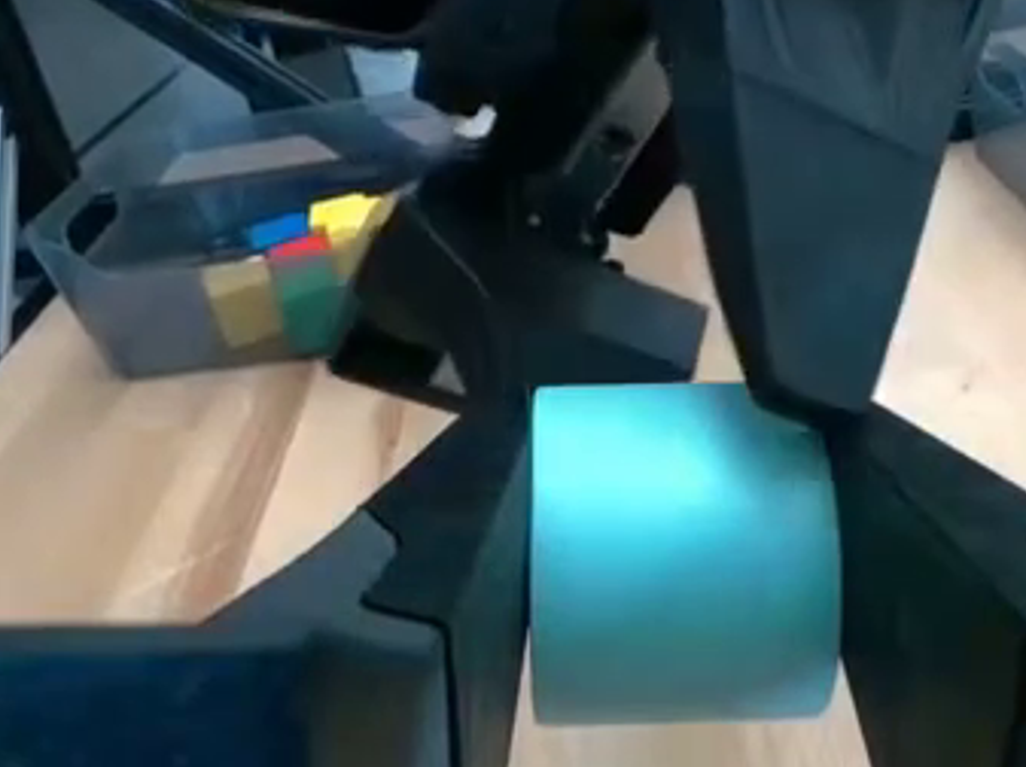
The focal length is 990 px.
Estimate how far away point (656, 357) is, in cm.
16.7
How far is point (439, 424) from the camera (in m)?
0.411
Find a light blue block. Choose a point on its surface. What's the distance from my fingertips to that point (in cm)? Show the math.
Where the fingertips would meet: pixel (674, 424), depth ≈ 10.9 cm
Light blue block: pixel (683, 549), depth ≈ 9.3 cm
Ahead = object depth − fingertip depth = 9.3 − 10.9 = -1.6 cm
Right of the fingertips ≈ -0.1 cm
Down from the fingertips ≈ 0.9 cm
Straight-line distance = √(ahead² + right² + down²) = √((-1.6)² + (-0.1)² + 0.9²) = 1.8 cm
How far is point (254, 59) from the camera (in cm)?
54.9
